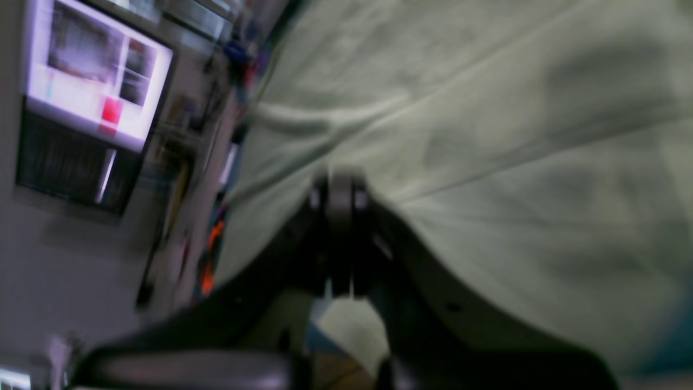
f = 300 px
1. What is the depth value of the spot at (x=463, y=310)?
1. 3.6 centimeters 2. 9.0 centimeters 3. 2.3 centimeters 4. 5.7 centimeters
4
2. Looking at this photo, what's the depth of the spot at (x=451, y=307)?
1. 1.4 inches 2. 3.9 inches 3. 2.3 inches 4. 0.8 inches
3
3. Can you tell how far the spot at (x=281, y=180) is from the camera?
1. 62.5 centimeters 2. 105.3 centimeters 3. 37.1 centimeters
3
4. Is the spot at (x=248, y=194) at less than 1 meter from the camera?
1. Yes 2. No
1
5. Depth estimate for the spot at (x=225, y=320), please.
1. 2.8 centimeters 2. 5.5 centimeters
2
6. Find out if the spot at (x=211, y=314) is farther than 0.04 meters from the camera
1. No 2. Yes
2
